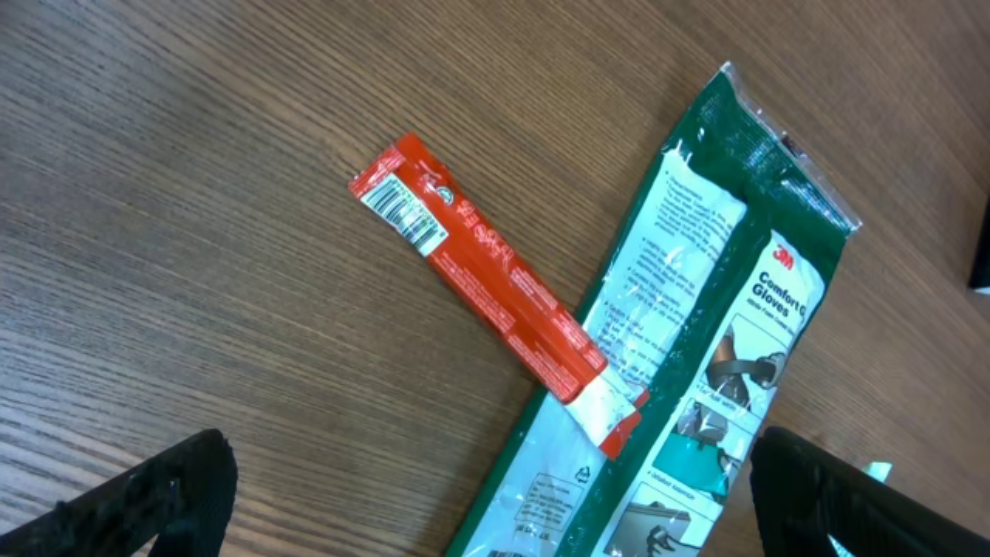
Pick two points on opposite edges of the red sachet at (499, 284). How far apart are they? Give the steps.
Physical size ~ 16.2 cm
Opposite edges: (377, 157), (635, 425)
Apparent size = sqrt((635 - 377)**2 + (425 - 157)**2) = 372 px
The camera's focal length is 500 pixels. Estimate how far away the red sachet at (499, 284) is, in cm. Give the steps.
Depth = focal length * physical size / apparent size = 500 * 16.2 / 372 = 21.8 cm
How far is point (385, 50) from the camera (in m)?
0.188
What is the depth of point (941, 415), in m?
0.347
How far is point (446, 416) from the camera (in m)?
0.213
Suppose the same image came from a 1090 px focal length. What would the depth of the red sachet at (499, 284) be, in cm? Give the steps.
Depth = focal length * physical size / apparent size = 1090 * 16.2 / 372 = 47.5 cm
